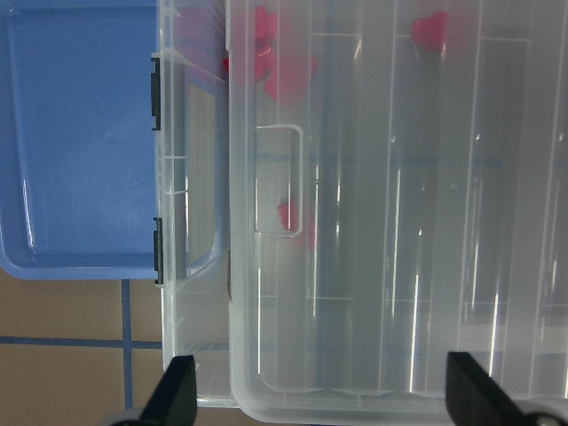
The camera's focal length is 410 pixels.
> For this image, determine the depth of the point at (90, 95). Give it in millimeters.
approx. 466 mm
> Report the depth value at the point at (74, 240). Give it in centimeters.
approx. 49.0 cm
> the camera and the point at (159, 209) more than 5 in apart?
yep
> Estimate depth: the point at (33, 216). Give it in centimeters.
approx. 48.6 cm
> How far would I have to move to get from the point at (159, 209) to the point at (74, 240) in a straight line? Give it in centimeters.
approx. 23.7 cm
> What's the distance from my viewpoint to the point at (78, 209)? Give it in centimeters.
approx. 48.4 cm
